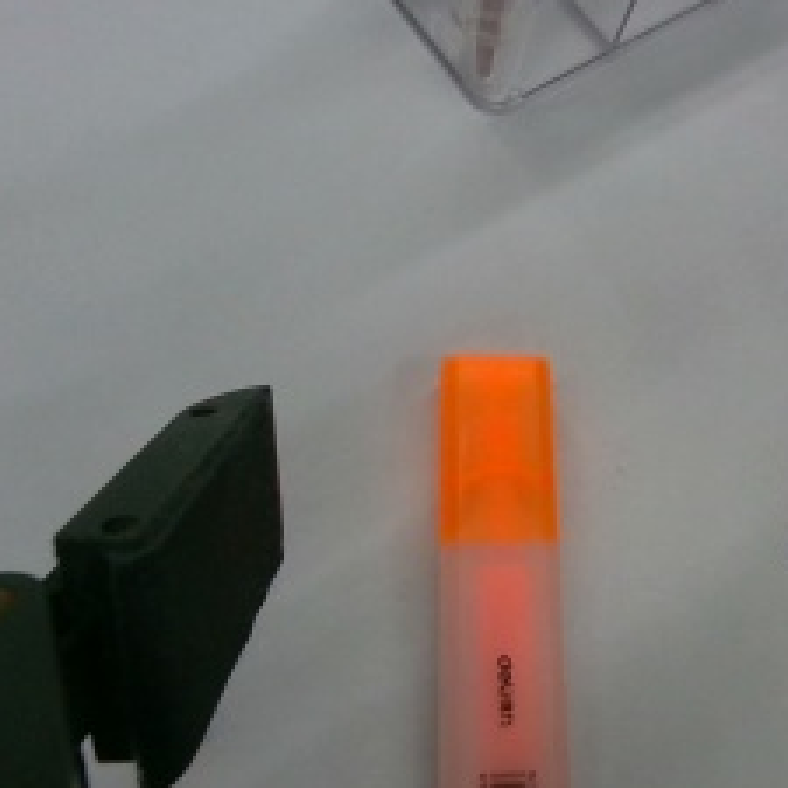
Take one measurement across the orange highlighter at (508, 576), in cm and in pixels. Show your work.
Real span ≈ 2.3 cm
Opposite edges: (443, 576), (558, 576)
Span in pixels = 558 - 443 = 115 px
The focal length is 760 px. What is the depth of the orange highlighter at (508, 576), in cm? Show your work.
Depth = focal length × real span / span in pixels = 760 × 2.3 / 115 = 15.2 cm
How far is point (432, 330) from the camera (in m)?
0.181
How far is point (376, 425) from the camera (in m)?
0.172
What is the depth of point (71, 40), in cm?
19.2
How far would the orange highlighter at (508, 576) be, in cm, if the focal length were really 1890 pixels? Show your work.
Depth = focal length × real span / span in pixels = 1890 × 2.3 / 115 = 37.8 cm
